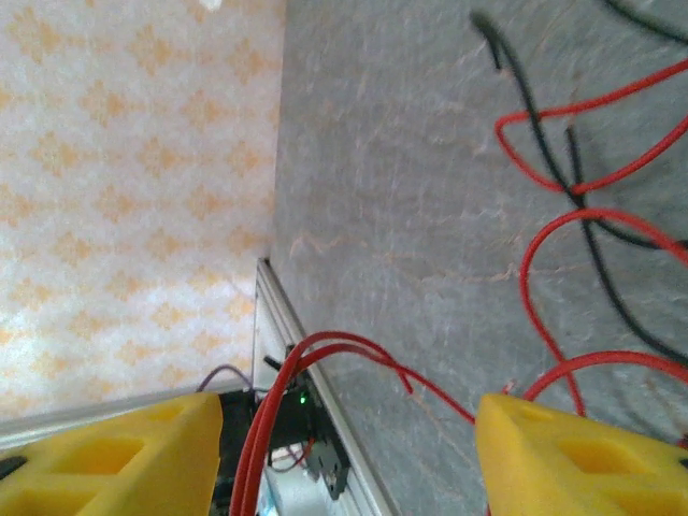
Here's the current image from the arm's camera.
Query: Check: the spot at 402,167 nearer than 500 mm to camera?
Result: Yes.
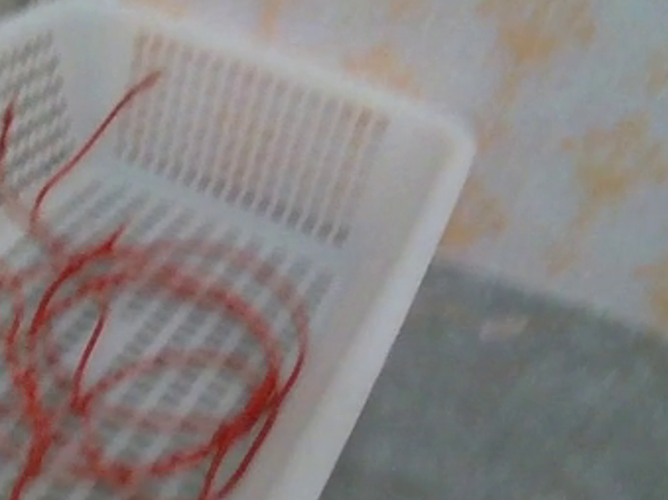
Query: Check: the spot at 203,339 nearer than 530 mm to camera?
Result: Yes.
